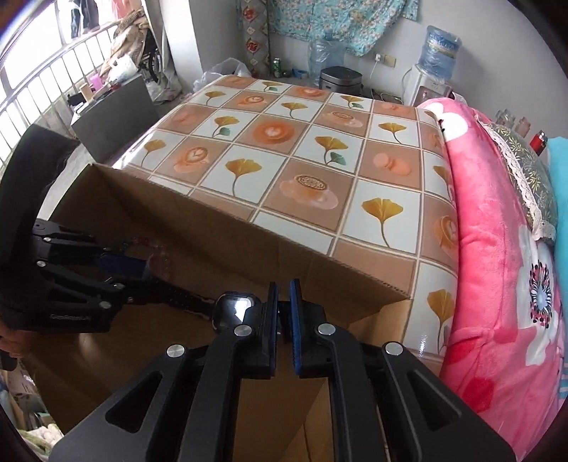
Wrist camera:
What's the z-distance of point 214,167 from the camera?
about 29.4 cm

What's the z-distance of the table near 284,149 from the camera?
about 30.8 cm

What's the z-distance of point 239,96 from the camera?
about 40.6 cm

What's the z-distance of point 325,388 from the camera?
about 15.1 cm

